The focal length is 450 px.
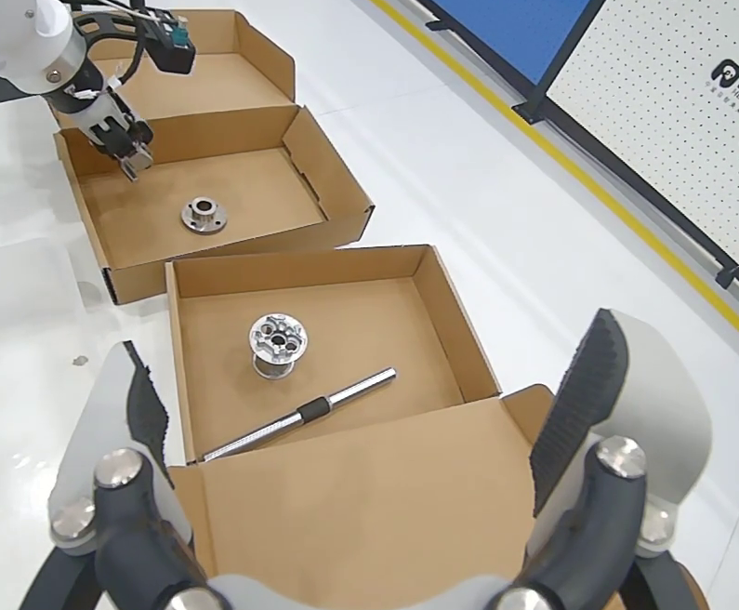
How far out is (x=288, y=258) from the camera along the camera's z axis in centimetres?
51.8

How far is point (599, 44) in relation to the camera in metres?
1.625

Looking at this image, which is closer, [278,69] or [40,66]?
[40,66]

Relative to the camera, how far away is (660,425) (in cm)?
7.8

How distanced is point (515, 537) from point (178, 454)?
1.004 ft

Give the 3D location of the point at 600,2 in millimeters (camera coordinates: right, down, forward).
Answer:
(847, -1111, 1560)

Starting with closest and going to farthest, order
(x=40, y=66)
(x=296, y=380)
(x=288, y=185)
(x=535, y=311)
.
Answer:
1. (x=40, y=66)
2. (x=296, y=380)
3. (x=288, y=185)
4. (x=535, y=311)

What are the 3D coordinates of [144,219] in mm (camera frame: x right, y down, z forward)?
(-266, -97, 527)

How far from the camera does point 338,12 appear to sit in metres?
1.741

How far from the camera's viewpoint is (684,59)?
1.472 metres

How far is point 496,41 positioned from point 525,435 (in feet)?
6.312

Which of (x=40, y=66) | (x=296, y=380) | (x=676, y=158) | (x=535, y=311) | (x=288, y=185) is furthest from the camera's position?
(x=676, y=158)

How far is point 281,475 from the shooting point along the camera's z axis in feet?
1.215

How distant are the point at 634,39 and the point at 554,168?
0.560m

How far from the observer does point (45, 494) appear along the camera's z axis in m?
0.379

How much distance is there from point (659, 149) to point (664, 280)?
0.536 m

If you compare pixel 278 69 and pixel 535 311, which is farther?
pixel 535 311

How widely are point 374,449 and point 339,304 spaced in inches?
7.66

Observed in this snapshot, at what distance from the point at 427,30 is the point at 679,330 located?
5.188 ft

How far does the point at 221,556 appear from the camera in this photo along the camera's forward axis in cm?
32.6

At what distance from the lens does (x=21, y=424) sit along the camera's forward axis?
0.399 m

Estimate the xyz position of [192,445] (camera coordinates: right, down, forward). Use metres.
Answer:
(-0.148, 0.118, 0.381)

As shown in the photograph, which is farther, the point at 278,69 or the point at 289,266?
the point at 278,69
